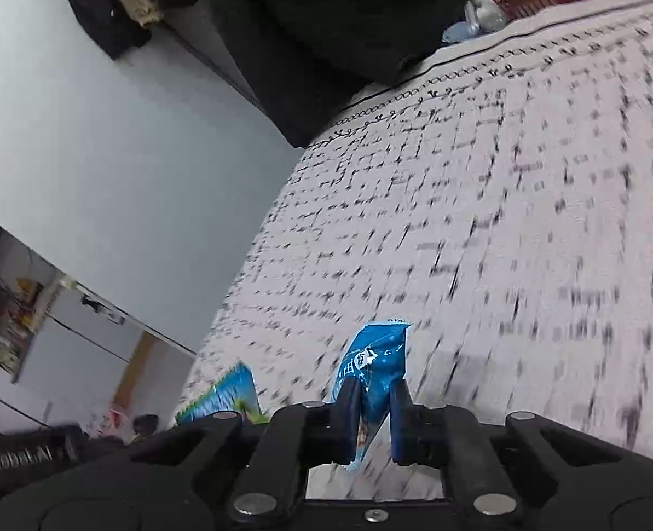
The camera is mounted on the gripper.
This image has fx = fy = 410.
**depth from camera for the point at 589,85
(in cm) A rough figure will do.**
Somewhere near 23 centimetres.

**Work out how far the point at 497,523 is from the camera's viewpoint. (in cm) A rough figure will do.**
The camera is 5 centimetres from the point at 497,523.

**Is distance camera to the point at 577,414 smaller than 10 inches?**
Yes.

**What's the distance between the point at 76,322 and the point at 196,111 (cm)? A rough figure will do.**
Around 159 centimetres.

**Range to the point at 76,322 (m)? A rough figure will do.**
Maybe 2.17 metres.

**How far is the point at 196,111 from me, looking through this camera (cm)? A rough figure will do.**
Roughly 141 centimetres.

